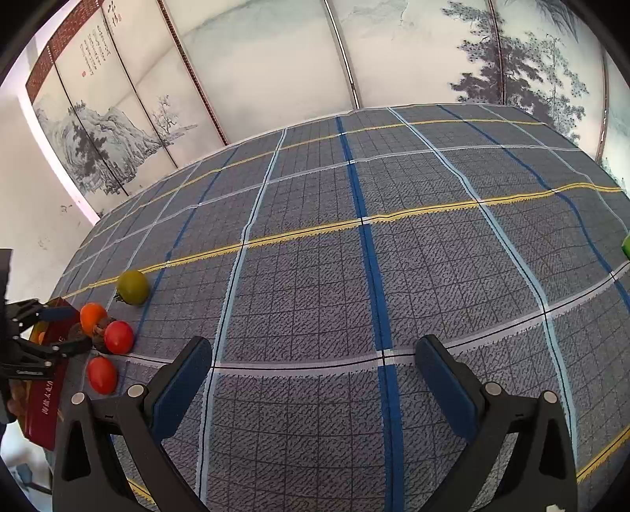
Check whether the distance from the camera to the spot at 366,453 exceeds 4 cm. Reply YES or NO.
YES
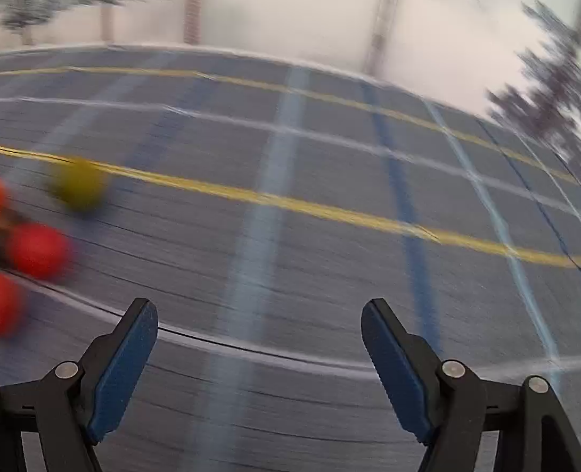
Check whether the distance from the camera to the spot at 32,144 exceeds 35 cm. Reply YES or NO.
NO
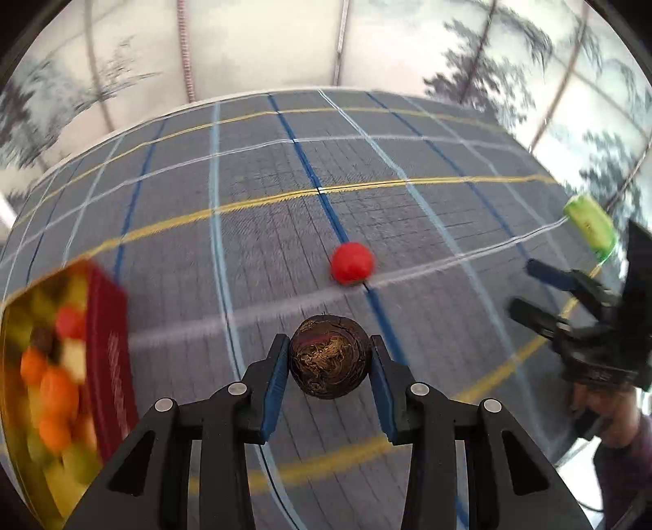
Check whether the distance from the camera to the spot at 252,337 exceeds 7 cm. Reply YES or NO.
YES
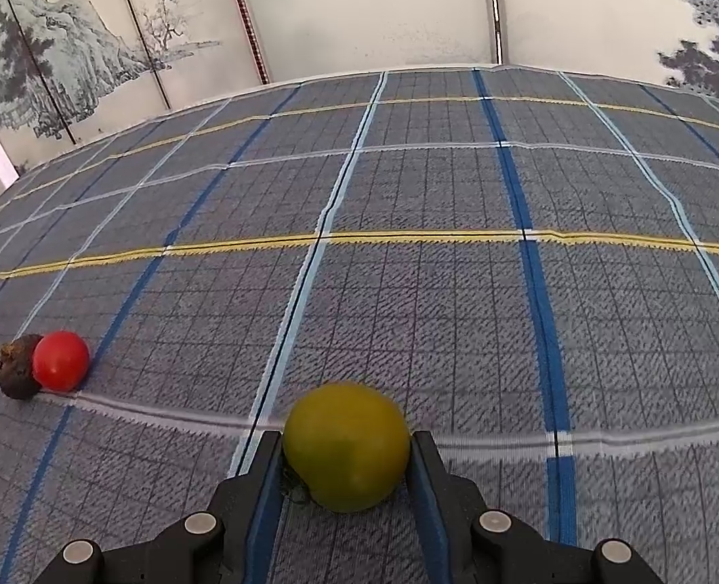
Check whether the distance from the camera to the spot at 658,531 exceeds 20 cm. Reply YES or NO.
NO
